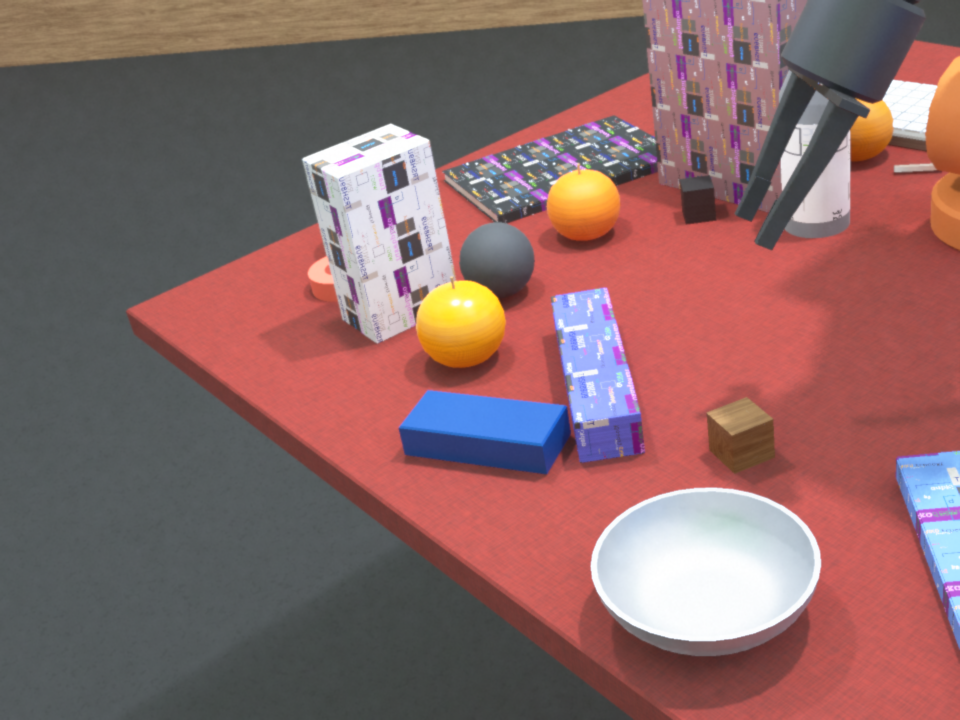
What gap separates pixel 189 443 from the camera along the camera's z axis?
2.223 metres

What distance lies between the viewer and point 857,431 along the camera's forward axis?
844 millimetres

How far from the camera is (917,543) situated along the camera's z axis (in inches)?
29.24

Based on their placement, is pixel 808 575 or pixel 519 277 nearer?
pixel 808 575

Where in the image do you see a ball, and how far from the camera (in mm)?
(497,258), 1043 mm

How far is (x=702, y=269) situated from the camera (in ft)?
3.516

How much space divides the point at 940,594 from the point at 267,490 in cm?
149.6

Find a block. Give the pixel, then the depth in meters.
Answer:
(741, 435), 0.813 meters

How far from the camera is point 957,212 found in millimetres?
1013

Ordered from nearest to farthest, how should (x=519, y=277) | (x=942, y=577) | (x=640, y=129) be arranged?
(x=942, y=577) < (x=519, y=277) < (x=640, y=129)

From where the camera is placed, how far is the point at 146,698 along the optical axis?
169.3cm

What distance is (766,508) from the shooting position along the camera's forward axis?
0.741 metres

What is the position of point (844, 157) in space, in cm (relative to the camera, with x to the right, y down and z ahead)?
(31.3, -17.4, 105.5)

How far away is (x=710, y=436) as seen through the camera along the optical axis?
0.843 m

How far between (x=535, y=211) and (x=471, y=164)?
5.43 inches

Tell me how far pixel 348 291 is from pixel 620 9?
312.3 cm

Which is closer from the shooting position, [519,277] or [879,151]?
[519,277]

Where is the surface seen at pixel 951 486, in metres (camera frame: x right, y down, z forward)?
(0.290, 0.078, 0.757)

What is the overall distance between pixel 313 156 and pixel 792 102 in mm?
402
